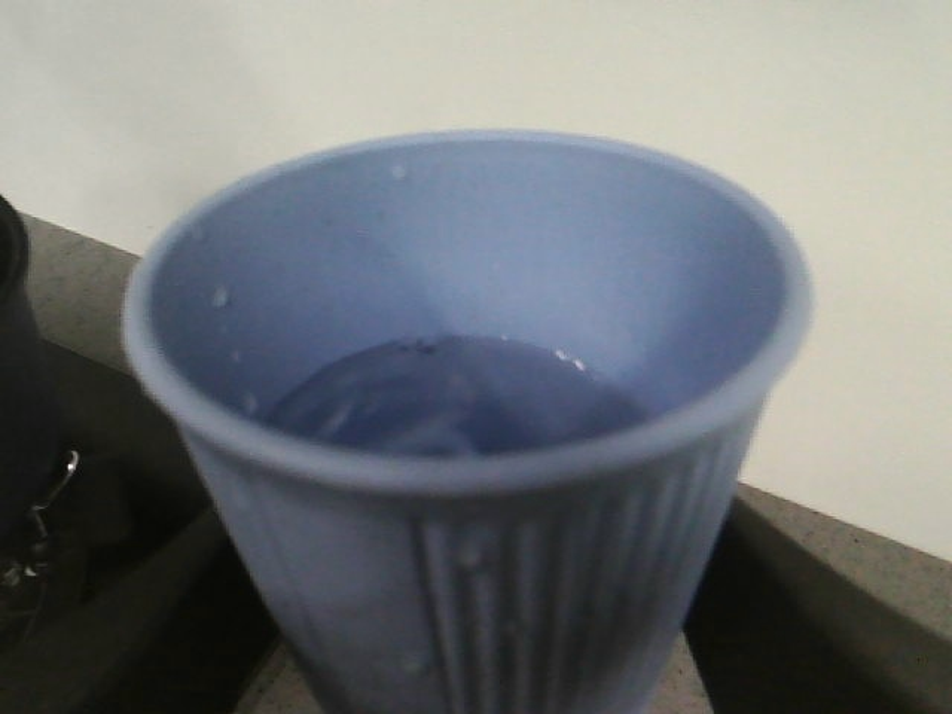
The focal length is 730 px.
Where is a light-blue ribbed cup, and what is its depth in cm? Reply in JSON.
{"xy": [516, 583], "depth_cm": 6.8}
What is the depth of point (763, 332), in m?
0.08
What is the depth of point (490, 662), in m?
0.08
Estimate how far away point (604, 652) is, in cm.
8.1
